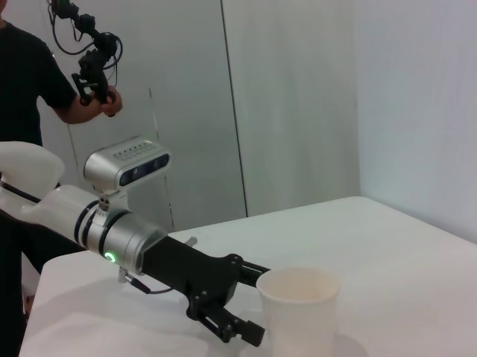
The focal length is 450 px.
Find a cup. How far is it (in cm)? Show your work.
Pixel: (294, 325)
Edge pixels: (264, 312), (335, 312)
Apparent size = 335 − 264 = 71 px
Actual size ≈ 6.3 cm
Distance from the camera = focal length × actual size / apparent size = 450 × 6.3 / 71 = 39.9 cm
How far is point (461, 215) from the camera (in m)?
0.694
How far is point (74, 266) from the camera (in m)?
0.699
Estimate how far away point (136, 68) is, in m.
1.844
